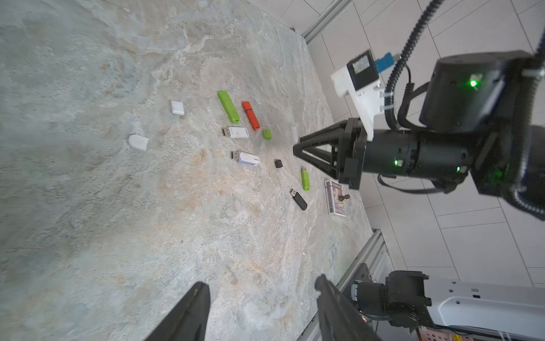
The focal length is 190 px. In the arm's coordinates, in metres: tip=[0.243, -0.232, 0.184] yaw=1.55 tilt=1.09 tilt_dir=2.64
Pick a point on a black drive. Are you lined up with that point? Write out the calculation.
Black drive: at (299, 200)
Where the gripper would land if lowered straight down: (163, 279)
Offset right in the picture ≈ 0.240 m
Offset up in the picture ≈ 0.136 m
Picture right, in the arm's axes = (cos(yaw), sin(yaw)) = (cos(1.55), sin(1.55)) = (0.021, 1.000)
Picture up, in the arm's axes = (-sin(yaw), cos(yaw)) = (-1.000, 0.021)
Move = offset right * picture right + offset up * picture up = 0.240 * (0.021, 1.000) + 0.136 * (-1.000, 0.021) = (-0.131, 0.243) m
Target = tip + move = (0.243, -0.232) + (-0.131, 0.243) = (0.112, 0.011) m
Length of the move = sqrt((-0.131)^2 + 0.243^2) = 0.276 m
Lined up (within 0.02 m)? 0.276 >= 0.02, so no
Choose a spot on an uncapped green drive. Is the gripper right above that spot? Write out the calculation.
Uncapped green drive: at (305, 179)
Where the gripper would land if lowered straight down: (163, 279)
Offset right in the picture ≈ 0.266 m
Offset up in the picture ≈ 0.189 m
Picture right, in the arm's axes = (cos(yaw), sin(yaw)) = (cos(1.55), sin(1.55)) = (0.021, 1.000)
Picture up, in the arm's axes = (-sin(yaw), cos(yaw)) = (-1.000, 0.021)
Move = offset right * picture right + offset up * picture up = 0.266 * (0.021, 1.000) + 0.189 * (-1.000, 0.021) = (-0.183, 0.270) m
Target = tip + move = (0.243, -0.232) + (-0.183, 0.270) = (0.060, 0.038) m
Length of the move = sqrt((-0.183)^2 + 0.270^2) = 0.326 m
Lined up (within 0.02 m)? 0.326 >= 0.02, so no
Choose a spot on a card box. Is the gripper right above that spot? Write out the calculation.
Card box: at (334, 197)
Where the gripper would land if lowered straight down: (163, 279)
Offset right in the picture ≈ 0.377 m
Offset up in the picture ≈ 0.171 m
Picture right, in the arm's axes = (cos(yaw), sin(yaw)) = (cos(1.55), sin(1.55)) = (0.021, 1.000)
Picture up, in the arm's axes = (-sin(yaw), cos(yaw)) = (-1.000, 0.021)
Move = offset right * picture right + offset up * picture up = 0.377 * (0.021, 1.000) + 0.171 * (-1.000, 0.021) = (-0.163, 0.381) m
Target = tip + move = (0.243, -0.232) + (-0.163, 0.381) = (0.080, 0.149) m
Length of the move = sqrt((-0.163)^2 + 0.381^2) = 0.414 m
Lined up (within 0.02 m)? 0.414 >= 0.02, so no
